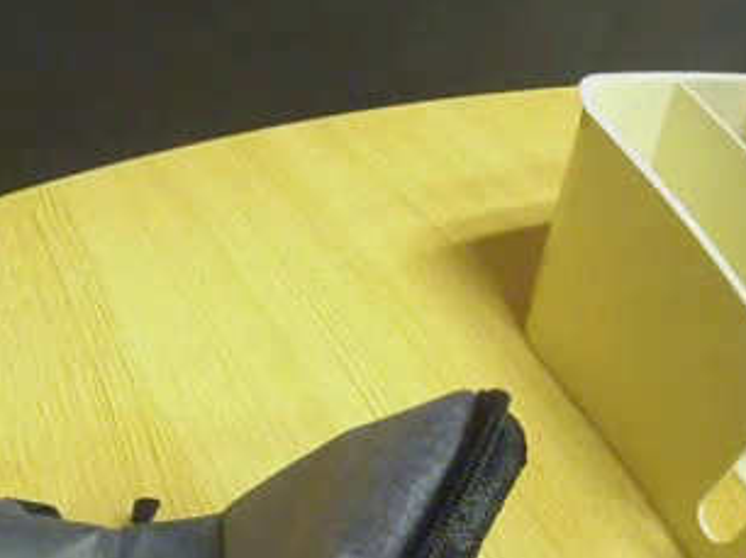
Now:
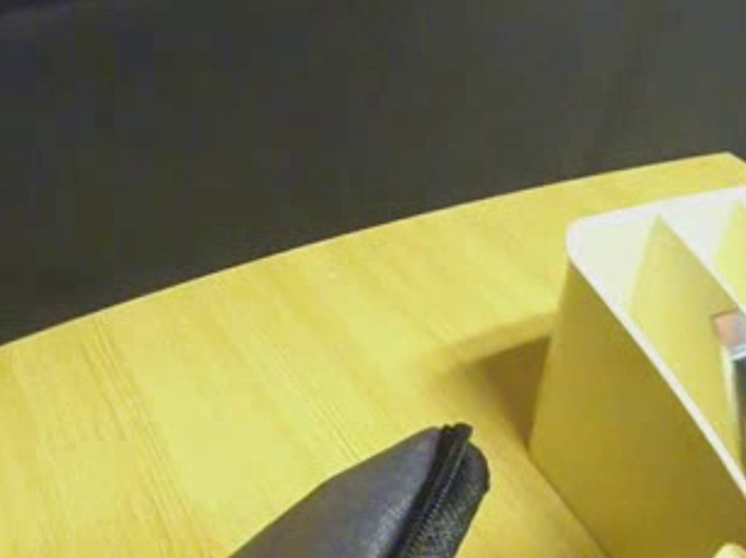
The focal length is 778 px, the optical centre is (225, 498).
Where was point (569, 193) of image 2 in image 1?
[570, 98]
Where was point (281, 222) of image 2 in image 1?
[259, 98]
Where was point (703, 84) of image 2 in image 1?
[718, 4]
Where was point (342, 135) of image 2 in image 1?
[330, 8]
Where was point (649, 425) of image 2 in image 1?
[670, 295]
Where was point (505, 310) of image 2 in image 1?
[501, 196]
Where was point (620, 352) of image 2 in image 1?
[637, 209]
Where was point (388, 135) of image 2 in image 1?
[381, 13]
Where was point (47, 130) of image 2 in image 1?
out of view
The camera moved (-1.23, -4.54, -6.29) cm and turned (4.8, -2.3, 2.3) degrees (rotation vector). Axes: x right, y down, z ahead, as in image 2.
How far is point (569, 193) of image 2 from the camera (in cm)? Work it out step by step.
Same point in image 1: (570, 98)
Lens distortion: too large to triangulate
Depth by eye ≈ 71.6 cm
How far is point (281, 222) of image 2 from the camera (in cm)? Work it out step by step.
Same point in image 1: (259, 98)
Lens distortion: too large to triangulate
Depth by eye ≈ 63.7 cm
